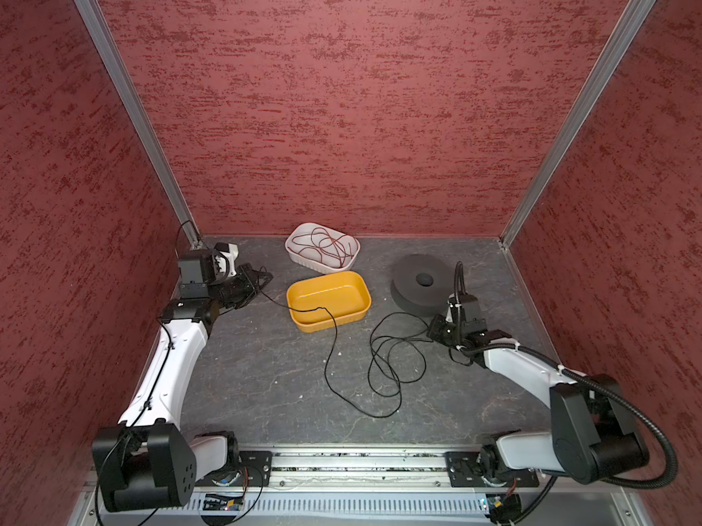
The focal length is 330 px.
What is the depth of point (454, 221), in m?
1.20
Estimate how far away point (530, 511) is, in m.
0.70
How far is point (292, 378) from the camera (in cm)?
90.1
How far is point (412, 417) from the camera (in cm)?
83.8
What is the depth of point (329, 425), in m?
0.82
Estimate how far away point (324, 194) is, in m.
1.12
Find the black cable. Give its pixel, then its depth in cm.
(362, 413), 83.7 cm
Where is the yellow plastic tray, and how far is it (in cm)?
(346, 296), 106.8 cm
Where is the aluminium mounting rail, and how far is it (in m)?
(304, 467), 0.772 m
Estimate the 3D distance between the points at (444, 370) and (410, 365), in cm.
9.4
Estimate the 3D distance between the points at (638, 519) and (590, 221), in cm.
69.1
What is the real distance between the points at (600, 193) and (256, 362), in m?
1.02
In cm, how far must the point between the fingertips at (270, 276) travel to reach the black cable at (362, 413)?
42.0
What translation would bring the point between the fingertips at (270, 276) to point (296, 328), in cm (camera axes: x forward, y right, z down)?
18.7, 3.9, 16.3
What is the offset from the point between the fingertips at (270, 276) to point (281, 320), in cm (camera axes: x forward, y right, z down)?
22.0, -1.2, 14.2
